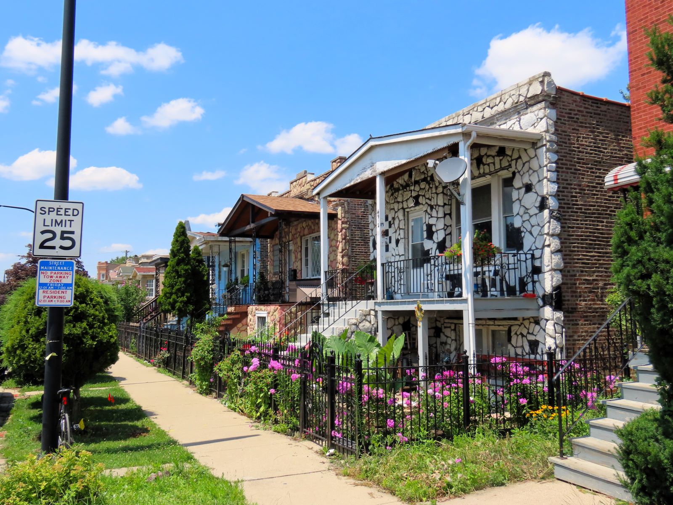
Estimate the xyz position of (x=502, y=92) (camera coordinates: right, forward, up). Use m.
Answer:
(3.44, 11.81, 3.31)

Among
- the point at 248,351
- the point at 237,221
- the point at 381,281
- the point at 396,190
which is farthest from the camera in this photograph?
the point at 237,221

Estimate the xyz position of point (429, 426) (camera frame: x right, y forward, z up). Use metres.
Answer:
(1.17, 7.14, -2.19)

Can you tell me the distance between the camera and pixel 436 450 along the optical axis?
657cm

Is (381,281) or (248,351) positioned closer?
(248,351)

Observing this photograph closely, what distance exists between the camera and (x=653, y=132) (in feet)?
14.6

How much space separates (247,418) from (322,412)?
2.38 meters

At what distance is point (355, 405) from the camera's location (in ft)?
22.7

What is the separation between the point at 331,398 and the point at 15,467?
3657mm

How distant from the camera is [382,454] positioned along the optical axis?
654 centimetres

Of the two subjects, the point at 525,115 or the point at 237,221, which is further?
the point at 237,221

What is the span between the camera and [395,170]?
12.5m

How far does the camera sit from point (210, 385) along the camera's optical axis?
12312 mm

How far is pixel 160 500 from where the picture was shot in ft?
17.0

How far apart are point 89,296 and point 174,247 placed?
10.6m

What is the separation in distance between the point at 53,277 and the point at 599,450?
621cm

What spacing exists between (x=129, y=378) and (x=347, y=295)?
626 centimetres

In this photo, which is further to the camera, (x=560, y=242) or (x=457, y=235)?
(x=457, y=235)

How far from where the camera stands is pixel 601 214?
11.1m

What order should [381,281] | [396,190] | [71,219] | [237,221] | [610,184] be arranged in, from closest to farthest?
[71,219] < [610,184] < [381,281] < [396,190] < [237,221]

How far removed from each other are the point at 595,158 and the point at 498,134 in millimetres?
2287

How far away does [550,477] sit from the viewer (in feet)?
19.5

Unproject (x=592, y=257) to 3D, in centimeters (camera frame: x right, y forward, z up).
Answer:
(488, 1086, -9)
